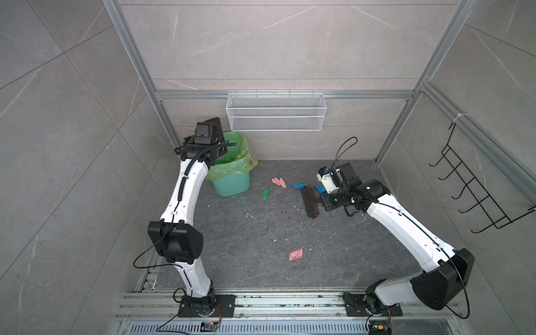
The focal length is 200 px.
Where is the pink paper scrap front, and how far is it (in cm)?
(297, 253), 87.5 cm
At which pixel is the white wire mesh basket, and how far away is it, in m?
(243, 115), 0.955 m
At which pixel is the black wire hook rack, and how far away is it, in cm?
(499, 219), 58.5 cm
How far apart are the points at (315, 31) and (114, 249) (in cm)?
107.8
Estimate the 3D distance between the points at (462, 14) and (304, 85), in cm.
58.1
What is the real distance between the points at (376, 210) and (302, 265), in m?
0.466
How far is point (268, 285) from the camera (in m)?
0.799
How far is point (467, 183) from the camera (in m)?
0.694
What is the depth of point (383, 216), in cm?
49.8
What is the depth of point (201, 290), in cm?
61.6
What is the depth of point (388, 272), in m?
0.835
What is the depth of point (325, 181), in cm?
71.7
